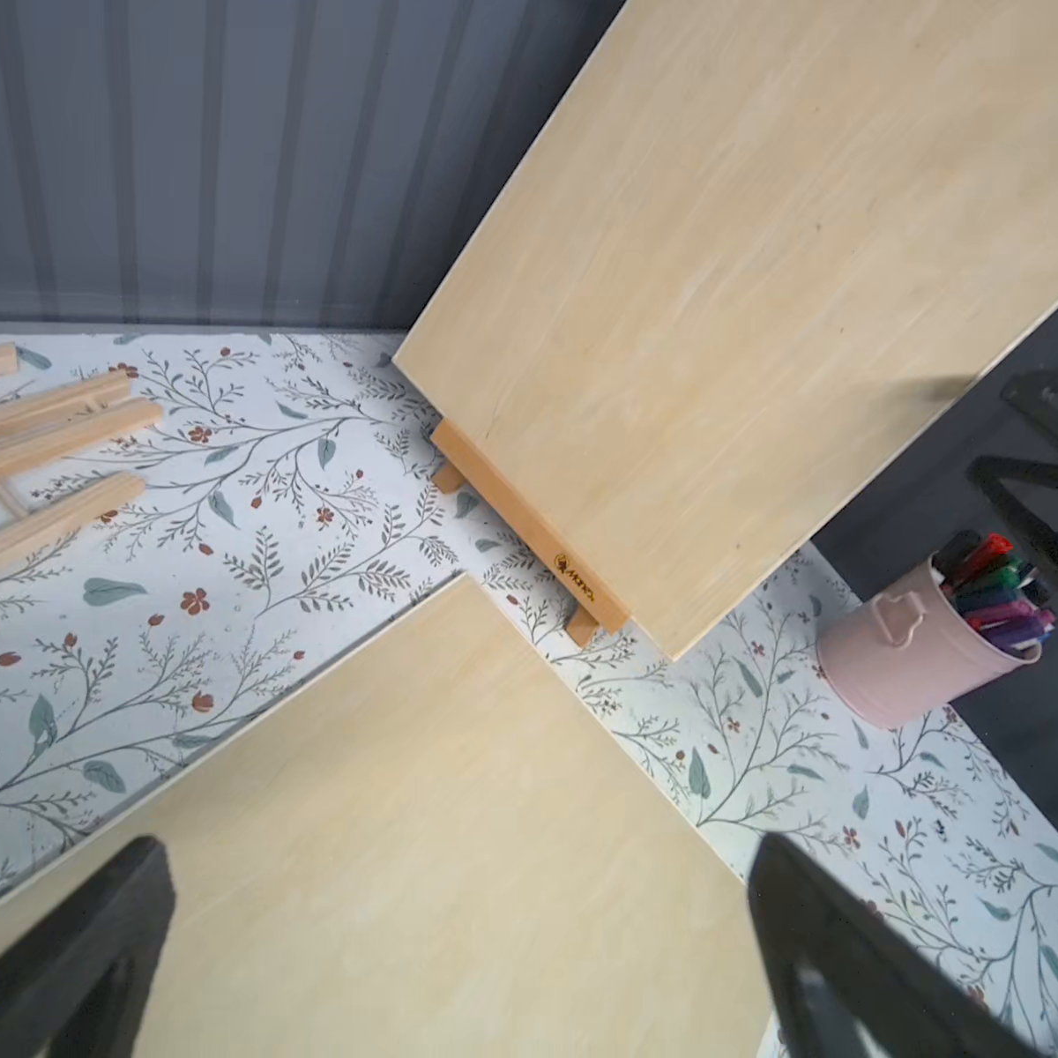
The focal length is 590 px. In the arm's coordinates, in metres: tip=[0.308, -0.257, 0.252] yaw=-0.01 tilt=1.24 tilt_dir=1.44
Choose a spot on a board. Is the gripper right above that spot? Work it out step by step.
Board: pixel (811, 196)
Spot straight below the gripper: (277, 1024)
Offset right in the image ≈ 0.194 m
Offset up in the image ≈ 0.325 m
Image right, in the arm's axes = (cos(yaw), sin(yaw)) = (cos(-0.01), sin(-0.01)) = (1.000, -0.010)
Image up, in the arm's axes = (-sin(yaw), cos(yaw)) = (0.010, 1.000)
Move = offset right × image right + offset up × image up = 0.194 × (1.000, -0.010) + 0.325 × (0.010, 1.000) = (0.197, 0.323) m
Goal = tip + move = (0.308, -0.257) + (0.197, 0.323) = (0.505, 0.066) m
Length of the move = √(0.197² + 0.323²) = 0.378 m
Lined up (within 0.02 m)? 0.378 ≥ 0.02, so no
